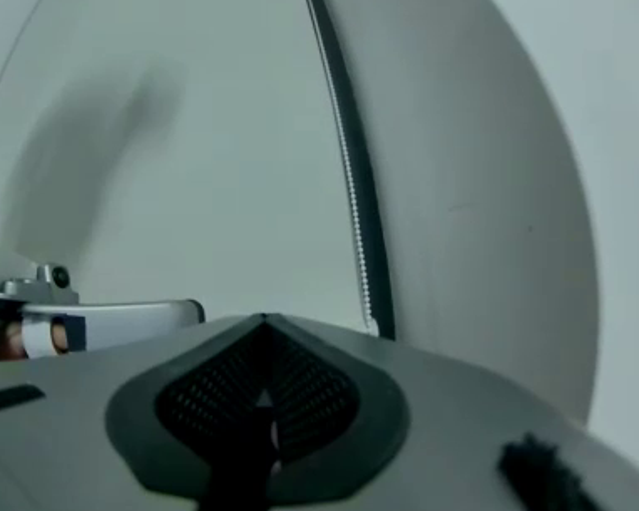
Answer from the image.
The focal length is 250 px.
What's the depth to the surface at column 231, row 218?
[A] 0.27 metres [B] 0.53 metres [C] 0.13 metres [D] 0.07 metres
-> A
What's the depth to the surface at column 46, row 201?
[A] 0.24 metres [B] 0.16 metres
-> A
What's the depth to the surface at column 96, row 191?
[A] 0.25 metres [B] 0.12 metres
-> A
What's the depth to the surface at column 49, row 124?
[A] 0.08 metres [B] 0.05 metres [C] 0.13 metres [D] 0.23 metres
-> D
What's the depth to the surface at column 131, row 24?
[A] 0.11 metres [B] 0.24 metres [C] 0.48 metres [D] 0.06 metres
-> B
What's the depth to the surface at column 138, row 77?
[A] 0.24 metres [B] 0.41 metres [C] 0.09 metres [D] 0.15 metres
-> A
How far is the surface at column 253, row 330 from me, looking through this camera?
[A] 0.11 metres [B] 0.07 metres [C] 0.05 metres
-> A
